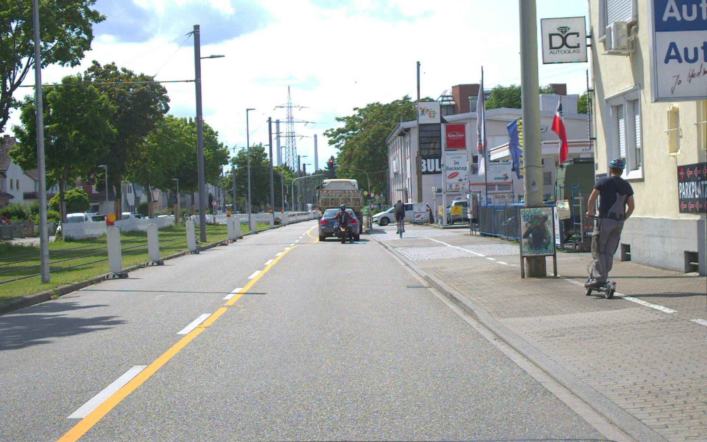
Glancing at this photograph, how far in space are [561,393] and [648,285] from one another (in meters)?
9.96

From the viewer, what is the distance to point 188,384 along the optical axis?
34.5ft

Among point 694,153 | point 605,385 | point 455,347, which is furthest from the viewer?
point 694,153

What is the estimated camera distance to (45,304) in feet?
71.6

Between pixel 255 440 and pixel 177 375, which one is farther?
pixel 177 375

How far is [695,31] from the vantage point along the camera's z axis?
708 inches

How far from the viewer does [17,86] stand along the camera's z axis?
54.8 meters

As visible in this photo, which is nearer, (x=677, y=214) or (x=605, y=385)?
(x=605, y=385)

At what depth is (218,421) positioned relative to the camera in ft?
28.7

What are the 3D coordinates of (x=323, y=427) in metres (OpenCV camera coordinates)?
(-0.18, 1.39, 8.36)

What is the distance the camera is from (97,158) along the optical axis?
2818 inches

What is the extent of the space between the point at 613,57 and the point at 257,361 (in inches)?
689

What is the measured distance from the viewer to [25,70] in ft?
176

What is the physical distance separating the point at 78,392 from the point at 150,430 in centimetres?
206

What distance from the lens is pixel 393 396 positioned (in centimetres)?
985

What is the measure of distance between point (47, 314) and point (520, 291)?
7386mm

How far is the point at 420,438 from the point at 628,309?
8665 millimetres

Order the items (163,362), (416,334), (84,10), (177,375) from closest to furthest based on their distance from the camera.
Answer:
(177,375) < (163,362) < (416,334) < (84,10)

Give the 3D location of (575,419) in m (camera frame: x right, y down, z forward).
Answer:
(1.55, 1.39, 8.70)

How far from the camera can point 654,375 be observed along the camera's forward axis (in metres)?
10.5

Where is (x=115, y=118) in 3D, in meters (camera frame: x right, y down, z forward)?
(-13.48, -5.54, 72.04)

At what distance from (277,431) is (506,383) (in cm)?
297

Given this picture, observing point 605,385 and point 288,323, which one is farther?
point 288,323
